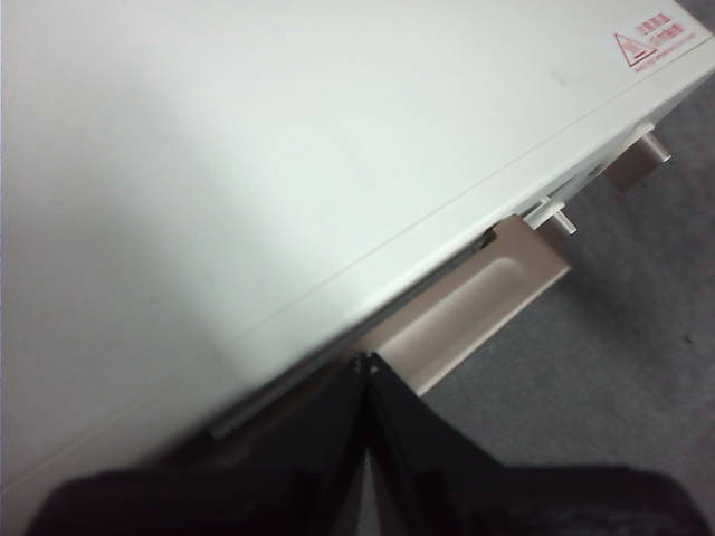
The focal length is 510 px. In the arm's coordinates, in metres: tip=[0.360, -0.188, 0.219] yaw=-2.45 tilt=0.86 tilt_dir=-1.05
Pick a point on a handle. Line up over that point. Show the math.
Handle: at (482, 302)
Where the gripper would land: (367, 393)
Gap right in the image ~ 0.038 m
Gap up in the image ~ 0.031 m
Image right, in the arm's axes = (cos(yaw), sin(yaw)) = (cos(-2.45), sin(-2.45)) = (-0.770, -0.638)
Image up, in the arm's axes = (-sin(yaw), cos(yaw)) = (0.638, -0.770)
Move = gap right * image right + gap up * image up = 0.038 * (-0.770, -0.638) + 0.031 * (0.638, -0.770) = (-0.009, -0.048) m
Target = tip + move = (0.360, -0.188) + (-0.009, -0.048) = (0.351, -0.236) m
Distance to move = sqrt((-0.009)**2 + (-0.048)**2) = 0.049 m
Lined up before moving (within 0.02 m)? 0.049 >= 0.02, so no
